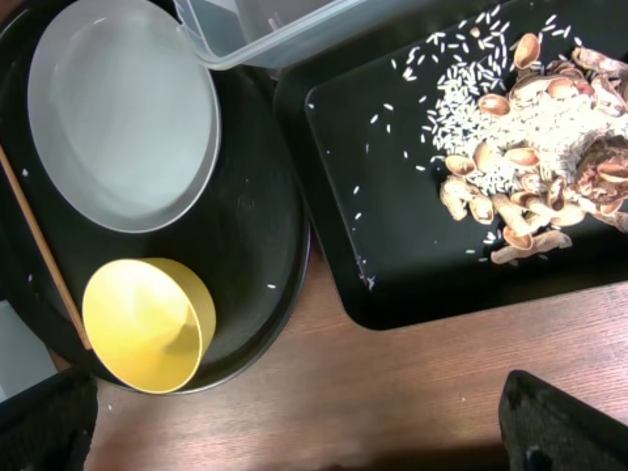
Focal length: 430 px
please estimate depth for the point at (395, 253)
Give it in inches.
The estimated depth of the point at (395, 253) from the camera is 12.7 inches.
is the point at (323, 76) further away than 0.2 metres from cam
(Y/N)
Y
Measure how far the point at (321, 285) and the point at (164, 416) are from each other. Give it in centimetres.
The actual distance between the point at (321, 285) and the point at (164, 416) is close to 23.6 centimetres.
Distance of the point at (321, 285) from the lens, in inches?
Along the camera's viewing axis, the point at (321, 285) is 13.7 inches out.
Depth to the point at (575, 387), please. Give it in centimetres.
The point at (575, 387) sits 31.3 centimetres from the camera.
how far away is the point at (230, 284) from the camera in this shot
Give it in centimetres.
In camera coordinates, the point at (230, 284) has a depth of 36.9 centimetres.
